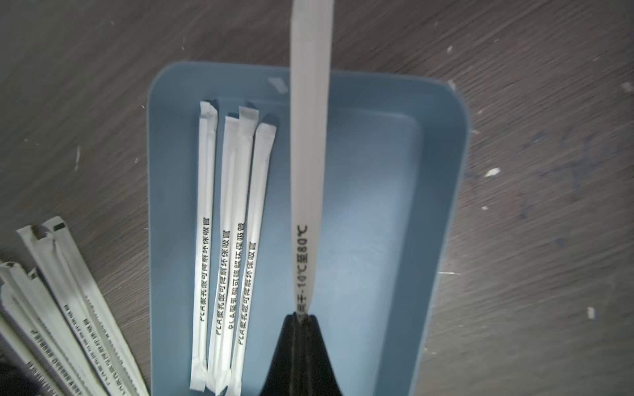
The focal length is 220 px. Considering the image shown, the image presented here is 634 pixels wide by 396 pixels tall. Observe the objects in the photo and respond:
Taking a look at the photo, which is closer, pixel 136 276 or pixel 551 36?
pixel 551 36

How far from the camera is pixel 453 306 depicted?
164mm

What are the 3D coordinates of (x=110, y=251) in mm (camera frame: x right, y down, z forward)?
(-188, 47, 211)

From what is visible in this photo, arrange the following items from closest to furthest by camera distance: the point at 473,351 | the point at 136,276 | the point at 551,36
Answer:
the point at 551,36, the point at 473,351, the point at 136,276

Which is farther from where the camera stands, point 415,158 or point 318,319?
point 318,319

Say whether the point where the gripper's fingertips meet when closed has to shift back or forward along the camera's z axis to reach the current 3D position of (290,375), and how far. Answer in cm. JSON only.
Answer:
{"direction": "back", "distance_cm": 3.1}

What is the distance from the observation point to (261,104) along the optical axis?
0.514 ft

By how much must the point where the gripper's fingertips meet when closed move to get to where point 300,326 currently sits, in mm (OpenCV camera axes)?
(-3, -6, -12)

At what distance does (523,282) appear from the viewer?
0.15m

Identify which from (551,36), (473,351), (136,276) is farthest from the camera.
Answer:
(136,276)

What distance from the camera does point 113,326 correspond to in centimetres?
22.6

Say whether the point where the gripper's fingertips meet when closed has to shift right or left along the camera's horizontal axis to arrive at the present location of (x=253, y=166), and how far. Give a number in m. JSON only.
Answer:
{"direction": "left", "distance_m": 0.040}

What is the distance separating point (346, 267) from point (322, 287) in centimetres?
2.6

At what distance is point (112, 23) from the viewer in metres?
0.17

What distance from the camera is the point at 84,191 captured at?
8.02 inches

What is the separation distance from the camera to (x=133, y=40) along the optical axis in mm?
172

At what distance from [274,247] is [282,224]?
0.02 metres

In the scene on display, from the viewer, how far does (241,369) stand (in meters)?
0.20

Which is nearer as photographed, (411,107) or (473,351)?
(411,107)

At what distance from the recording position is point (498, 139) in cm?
14.2

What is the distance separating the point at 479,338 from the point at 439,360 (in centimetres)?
3.4

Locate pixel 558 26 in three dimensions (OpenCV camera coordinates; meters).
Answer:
(0.145, -0.093, 0.128)

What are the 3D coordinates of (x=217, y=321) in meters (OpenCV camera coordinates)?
(-0.076, 0.096, 0.187)

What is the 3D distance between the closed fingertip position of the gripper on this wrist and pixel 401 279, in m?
0.10

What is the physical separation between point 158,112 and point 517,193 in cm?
23.6

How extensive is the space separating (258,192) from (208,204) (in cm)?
3.9

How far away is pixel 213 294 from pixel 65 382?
9.57 inches
